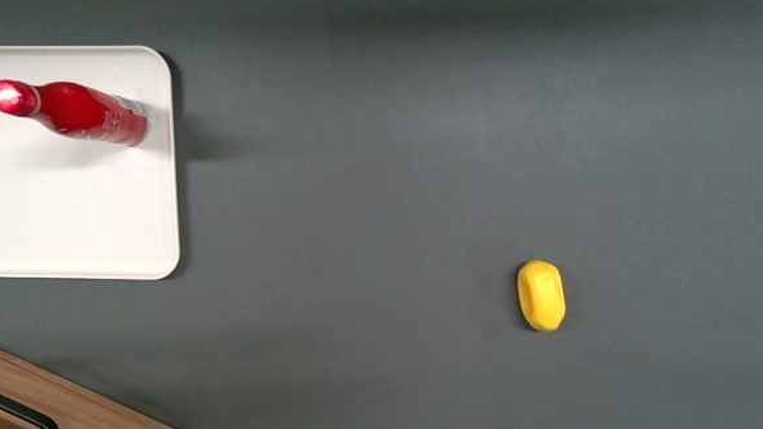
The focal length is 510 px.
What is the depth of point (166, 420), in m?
0.64
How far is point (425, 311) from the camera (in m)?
0.61
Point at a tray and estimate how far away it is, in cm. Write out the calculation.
Position in the image: (42, 204)
Opposite edges: (62, 48), (62, 277)
Span in the image = 277 − 48 = 229 px
Physical span ≈ 26.9 cm
Depth = focal length × physical span ÷ span in the image = 510 × 26.9 ÷ 229 = 59.9 cm
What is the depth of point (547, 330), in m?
0.61
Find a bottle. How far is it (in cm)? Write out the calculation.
Position in the image: (71, 109)
Opposite edges: (62, 134), (77, 84)
Span in the image = √((77 − 62)² + (134 − 84)²) = 52 px
Physical span ≈ 4.9 cm
Depth = focal length × physical span ÷ span in the image = 510 × 4.9 ÷ 52 = 48.1 cm
